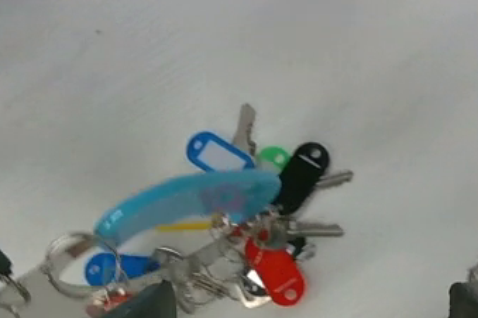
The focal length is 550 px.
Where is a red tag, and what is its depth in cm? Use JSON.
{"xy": [282, 279], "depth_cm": 31.7}
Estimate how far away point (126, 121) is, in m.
0.344
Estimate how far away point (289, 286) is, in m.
0.318
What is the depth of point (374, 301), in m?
0.317
